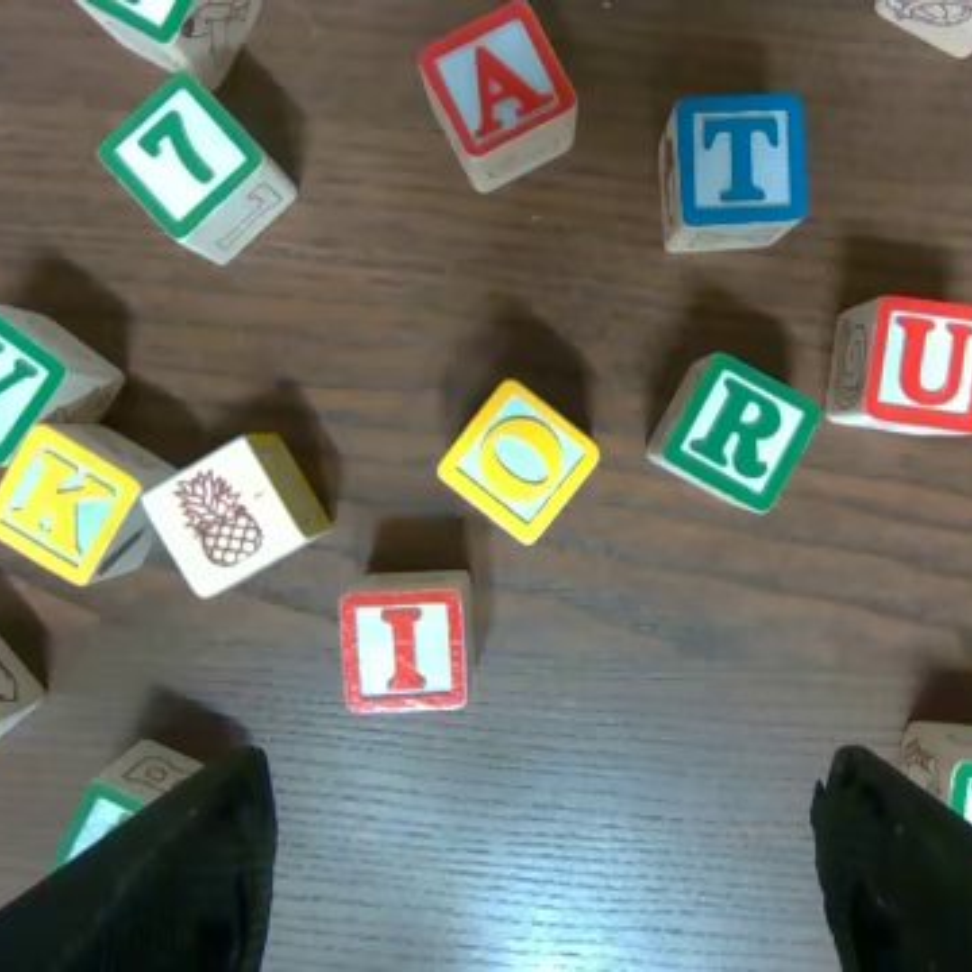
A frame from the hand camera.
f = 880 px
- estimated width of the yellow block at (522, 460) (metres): 0.030
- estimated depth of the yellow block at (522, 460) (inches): 8.3
